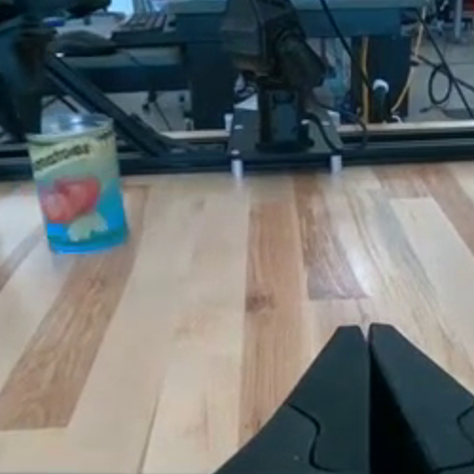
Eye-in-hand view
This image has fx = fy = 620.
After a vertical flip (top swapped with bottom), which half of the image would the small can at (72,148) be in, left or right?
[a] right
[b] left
[b] left

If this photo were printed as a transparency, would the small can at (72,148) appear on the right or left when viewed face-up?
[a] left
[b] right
[a] left

